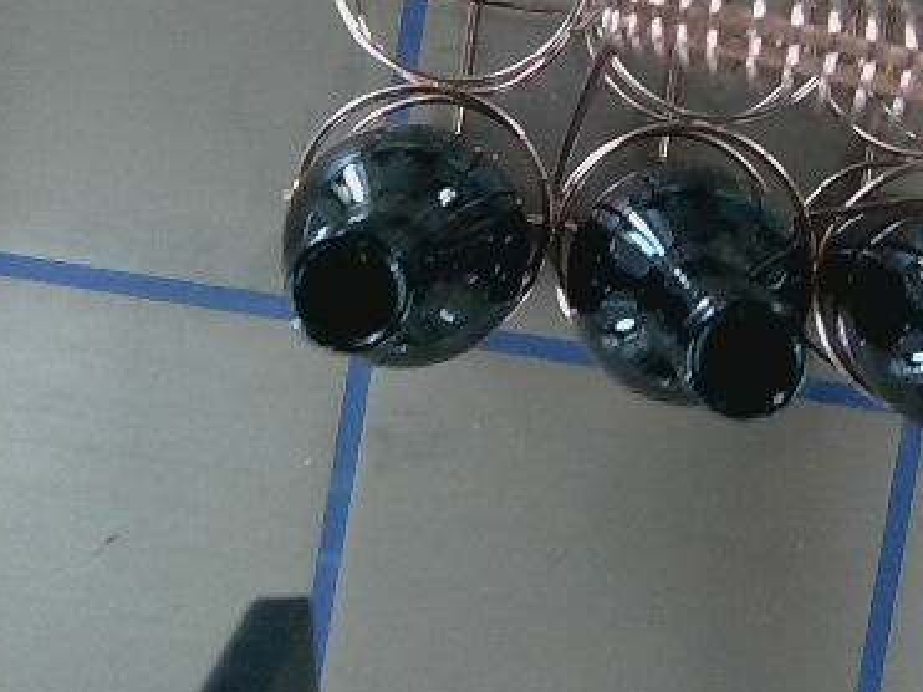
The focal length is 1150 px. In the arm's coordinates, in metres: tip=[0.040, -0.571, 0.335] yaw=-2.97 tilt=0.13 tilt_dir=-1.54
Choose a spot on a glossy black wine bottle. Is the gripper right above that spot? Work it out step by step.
Glossy black wine bottle: pixel (409, 232)
Going straight down, the gripper lands at: (591, 353)
Gap right in the picture ≈ -0.046 m
Gap up in the picture ≈ 0.054 m
Picture right, in the arm's axes = (cos(yaw), sin(yaw)) = (cos(-2.97), sin(-2.97)) = (-0.985, -0.171)
Picture up, in the arm's axes = (-sin(yaw), cos(yaw)) = (0.171, -0.985)
Move = gap right * picture right + gap up * picture up = -0.046 * (-0.985, -0.171) + 0.054 * (0.171, -0.985) = (0.055, -0.045) m
Goal = tip + move = (0.040, -0.571) + (0.055, -0.045) = (0.095, -0.616) m
Length of the move = sqrt(0.055^2 + (-0.045)^2) = 0.071 m
Lined up (within 0.02 m)? 0.071 >= 0.02, so no
